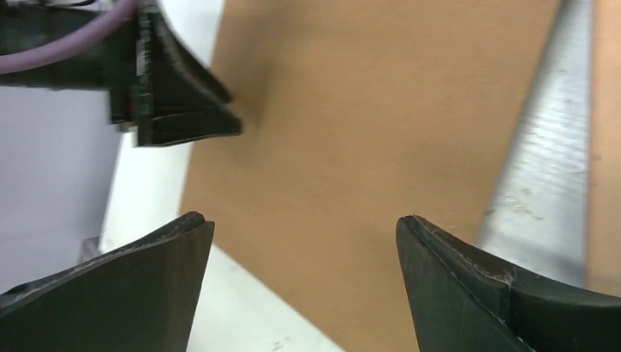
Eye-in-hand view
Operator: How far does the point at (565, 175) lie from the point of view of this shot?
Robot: Around 19.3 cm
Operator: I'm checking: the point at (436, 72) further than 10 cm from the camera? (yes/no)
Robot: Yes
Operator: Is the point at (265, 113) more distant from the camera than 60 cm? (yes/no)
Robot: No
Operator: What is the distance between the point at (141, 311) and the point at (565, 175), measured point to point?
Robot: Around 20.5 cm
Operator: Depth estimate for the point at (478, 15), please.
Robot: Around 22.3 cm
